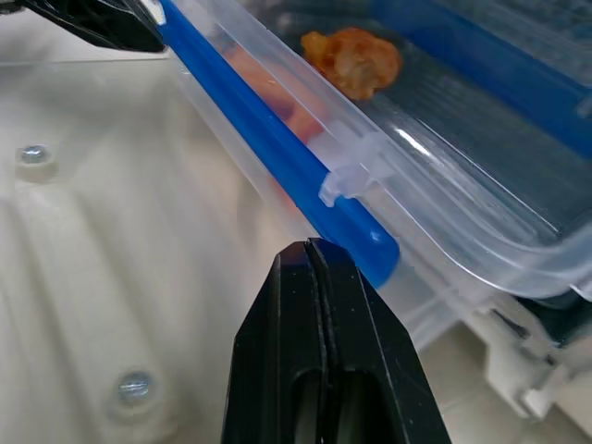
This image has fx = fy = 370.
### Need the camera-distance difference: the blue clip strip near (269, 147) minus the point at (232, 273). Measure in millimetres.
-48 mm

